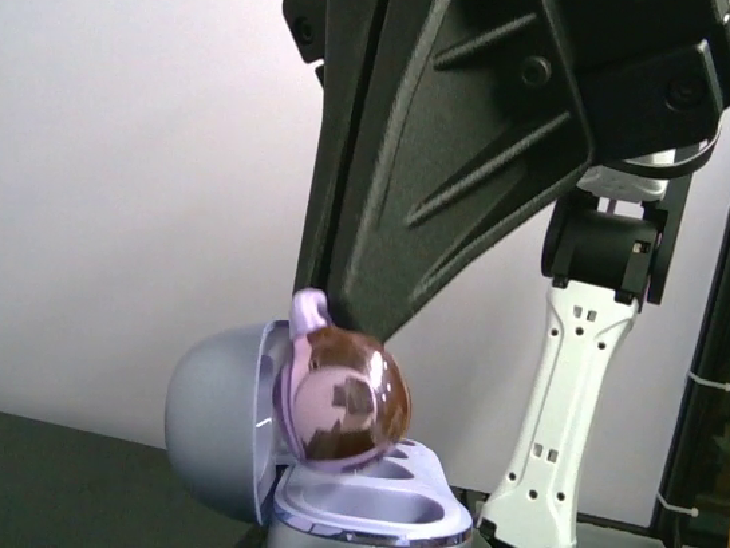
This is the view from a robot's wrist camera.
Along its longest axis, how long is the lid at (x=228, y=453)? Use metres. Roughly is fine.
about 0.02 m
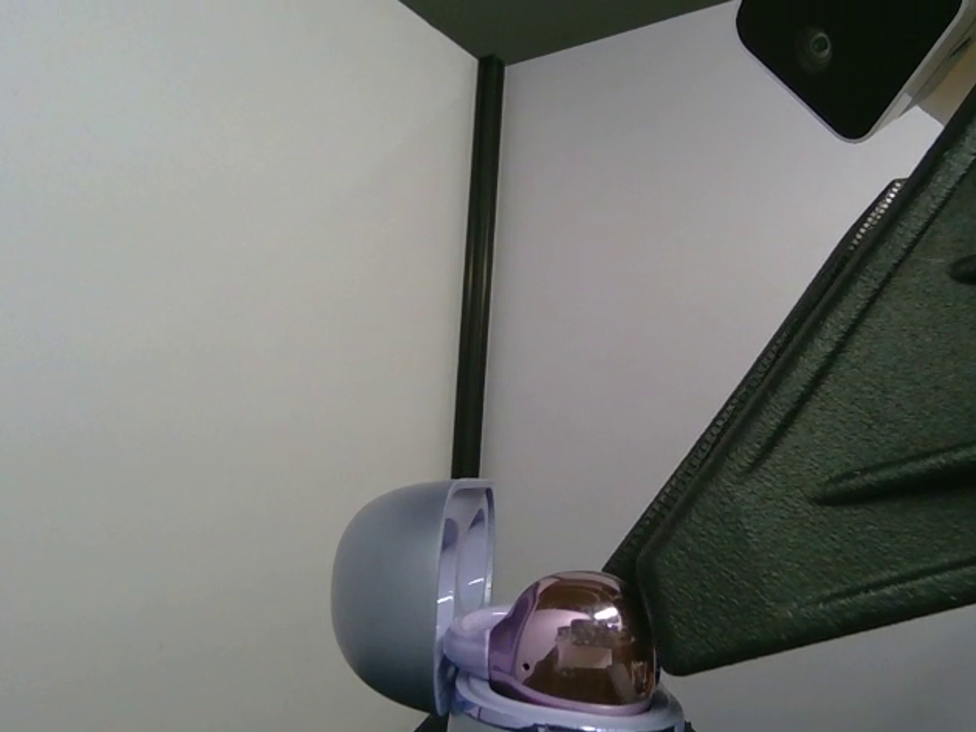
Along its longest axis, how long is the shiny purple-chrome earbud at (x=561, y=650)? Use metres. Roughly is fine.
about 0.02 m
